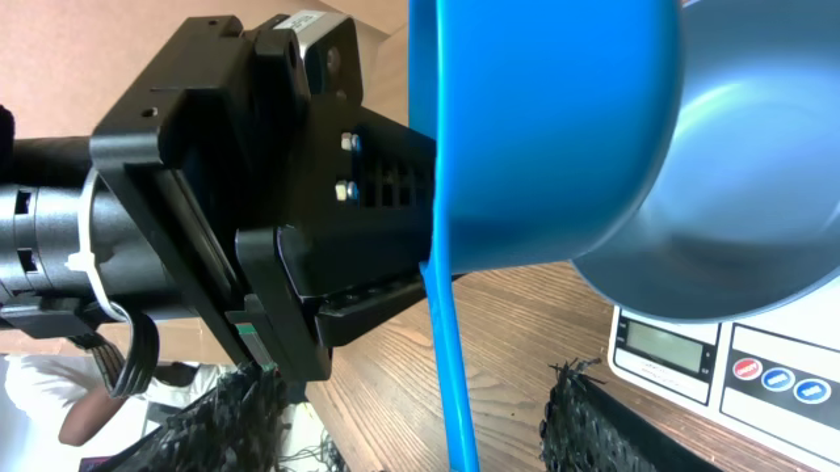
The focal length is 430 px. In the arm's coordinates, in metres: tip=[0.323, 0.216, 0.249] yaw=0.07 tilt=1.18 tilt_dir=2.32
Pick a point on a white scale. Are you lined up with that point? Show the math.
White scale: at (748, 371)
Spot straight below the gripper: (810, 398)
Offset right in the picture ≈ -0.024 m
Offset up in the picture ≈ 0.014 m
Picture right, in the arm's axes = (cos(yaw), sin(yaw)) = (cos(0.07), sin(0.07)) = (0.998, 0.070)
Picture up, in the arm's axes = (-sin(yaw), cos(yaw)) = (-0.070, 0.998)
Move = offset right × picture right + offset up × picture up = -0.024 × (0.998, 0.070) + 0.014 × (-0.070, 0.998) = (-0.025, 0.012) m
Goal = tip + move = (0.323, 0.216) + (-0.025, 0.012) = (0.298, 0.228) m
Length of the move = √((-0.025)² + 0.012²) = 0.028 m
Lined up (within 0.02 m)? 0.028 ≥ 0.02, so no
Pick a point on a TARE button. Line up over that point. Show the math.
TARE button: at (811, 391)
Spot straight below the gripper: (810, 398)
Offset right in the picture ≈ 0.001 m
Offset up in the picture ≈ 0.004 m
Picture right, in the arm's axes = (cos(yaw), sin(yaw)) = (cos(0.07), sin(0.07)) = (0.998, 0.070)
Picture up, in the arm's axes = (-sin(yaw), cos(yaw)) = (-0.070, 0.998)
Move = offset right × picture right + offset up × picture up = 0.001 × (0.998, 0.070) + 0.004 × (-0.070, 0.998) = (0.001, 0.004) m
Goal = tip + move = (0.323, 0.216) + (0.001, 0.004) = (0.324, 0.220) m
Length of the move = √(0.001² + 0.004²) = 0.004 m
Lined up before moving (within 0.02 m)? 0.004 < 0.02, so yes
